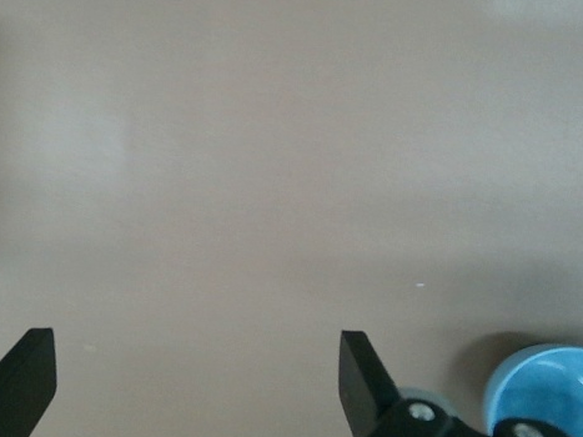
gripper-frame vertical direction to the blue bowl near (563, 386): down
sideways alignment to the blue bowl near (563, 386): 32.2 centimeters right
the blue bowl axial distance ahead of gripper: 26.9 centimeters
